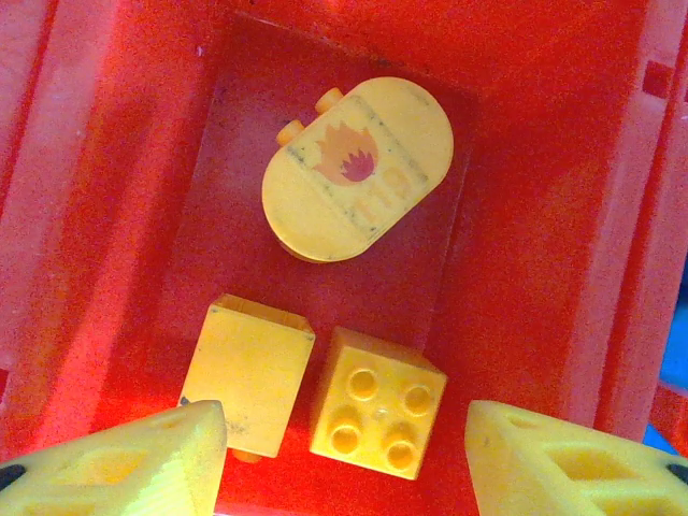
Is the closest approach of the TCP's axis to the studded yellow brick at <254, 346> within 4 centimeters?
yes

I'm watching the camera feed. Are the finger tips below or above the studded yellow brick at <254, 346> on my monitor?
below

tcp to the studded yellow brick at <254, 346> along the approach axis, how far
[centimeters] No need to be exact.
3 centimeters

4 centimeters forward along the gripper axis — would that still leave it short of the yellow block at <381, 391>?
no

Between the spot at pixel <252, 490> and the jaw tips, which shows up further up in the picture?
the jaw tips

